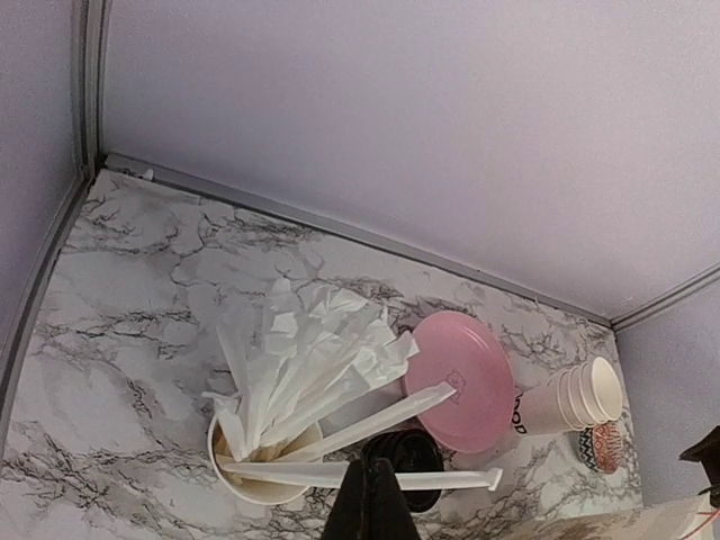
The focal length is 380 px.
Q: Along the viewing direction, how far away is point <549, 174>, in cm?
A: Roughly 46.4 centimeters from the viewpoint.
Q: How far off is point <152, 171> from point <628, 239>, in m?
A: Around 0.772 meters, point to point.
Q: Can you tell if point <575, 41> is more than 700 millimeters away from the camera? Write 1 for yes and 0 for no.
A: 0
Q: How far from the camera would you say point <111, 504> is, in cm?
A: It's 24.7 centimeters away.
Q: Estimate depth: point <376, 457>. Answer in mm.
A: Depth: 347 millimeters.
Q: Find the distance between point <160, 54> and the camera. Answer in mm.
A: It's 311 millimeters away.
